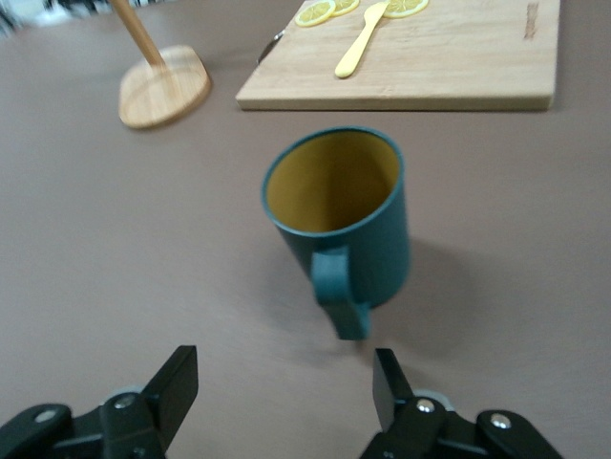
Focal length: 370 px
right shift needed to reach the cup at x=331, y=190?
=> yes
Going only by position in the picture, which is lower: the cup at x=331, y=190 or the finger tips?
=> the finger tips
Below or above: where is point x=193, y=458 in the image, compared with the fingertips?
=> below
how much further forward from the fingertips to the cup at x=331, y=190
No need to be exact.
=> about 10 cm
